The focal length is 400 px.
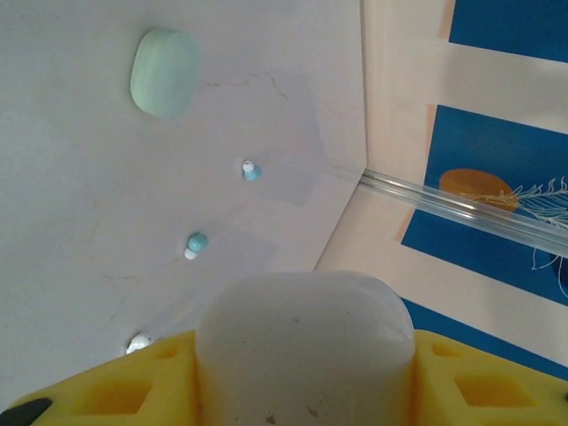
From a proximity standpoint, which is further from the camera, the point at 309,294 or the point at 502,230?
the point at 502,230

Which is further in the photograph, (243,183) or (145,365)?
(243,183)

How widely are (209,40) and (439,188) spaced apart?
68.6 cm

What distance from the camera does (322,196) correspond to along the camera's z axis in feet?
2.271

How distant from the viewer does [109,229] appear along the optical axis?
29.8 cm

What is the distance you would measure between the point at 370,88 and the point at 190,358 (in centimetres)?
71.1

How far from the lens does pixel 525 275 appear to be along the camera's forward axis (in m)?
0.786

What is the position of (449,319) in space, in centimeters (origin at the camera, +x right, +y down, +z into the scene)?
(32.2, 20.8, 77.3)

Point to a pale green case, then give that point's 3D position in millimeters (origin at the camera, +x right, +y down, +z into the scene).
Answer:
[166,72], at (-76, -91, 259)

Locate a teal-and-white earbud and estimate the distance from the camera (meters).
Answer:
(194, 245), 0.385 meters

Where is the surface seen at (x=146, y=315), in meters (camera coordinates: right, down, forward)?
(-0.125, 0.093, 0.370)

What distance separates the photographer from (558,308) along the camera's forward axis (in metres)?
0.746

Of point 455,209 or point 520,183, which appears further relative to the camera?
point 455,209

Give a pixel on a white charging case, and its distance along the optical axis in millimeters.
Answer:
(305, 350), 74 millimeters

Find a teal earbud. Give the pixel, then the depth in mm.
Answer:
(249, 171), 431 mm

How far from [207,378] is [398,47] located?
642mm

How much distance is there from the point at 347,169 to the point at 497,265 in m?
0.370

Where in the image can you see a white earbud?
(140, 343)

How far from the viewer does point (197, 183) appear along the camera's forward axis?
37.1 centimetres

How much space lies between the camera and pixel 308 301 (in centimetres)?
7.9

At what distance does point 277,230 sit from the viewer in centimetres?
57.1

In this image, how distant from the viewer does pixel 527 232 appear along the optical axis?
2.659ft
